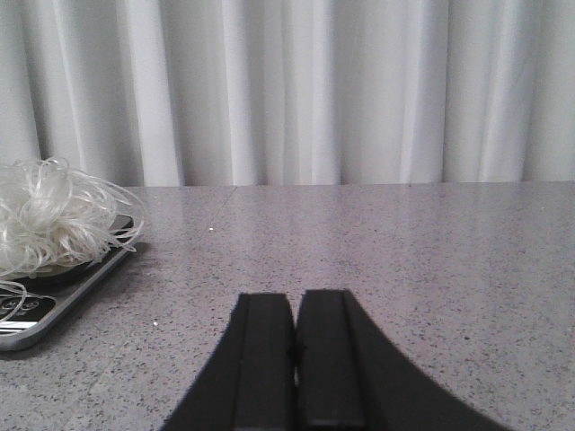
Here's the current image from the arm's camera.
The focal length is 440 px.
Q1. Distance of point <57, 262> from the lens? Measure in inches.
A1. 13.6

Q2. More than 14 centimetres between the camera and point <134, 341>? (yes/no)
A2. yes

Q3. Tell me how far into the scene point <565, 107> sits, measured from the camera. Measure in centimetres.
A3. 67.4

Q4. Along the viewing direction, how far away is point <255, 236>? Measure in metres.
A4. 0.505

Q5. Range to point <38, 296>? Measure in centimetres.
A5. 33.5

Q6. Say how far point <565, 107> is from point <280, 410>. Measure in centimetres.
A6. 76.2

